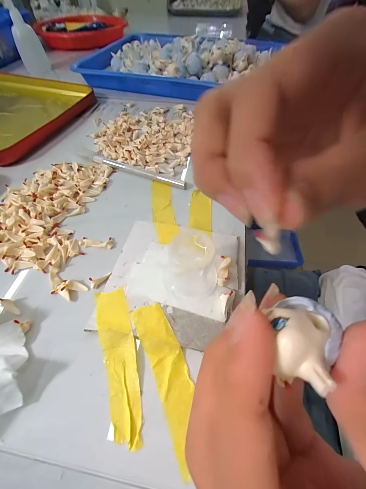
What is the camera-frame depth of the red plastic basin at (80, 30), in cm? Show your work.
Edges: (34, 31), (127, 24)
Real span across the view ≈ 23.3 cm
Span in pixels = √((127 − 34)² + (31 − 24)²) = 93 px
Focal length ≈ 210 px
Depth = focal length × real span / span in pixels = 210 × 23.3 / 93 = 52.6 cm
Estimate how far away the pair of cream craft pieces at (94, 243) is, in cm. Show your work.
Edges: (78, 243), (114, 243)
Real span across the view ≈ 2.9 cm
Span in pixels = 114 − 78 = 36 px
Depth = focal length × real span / span in pixels = 210 × 2.9 / 36 = 16.9 cm
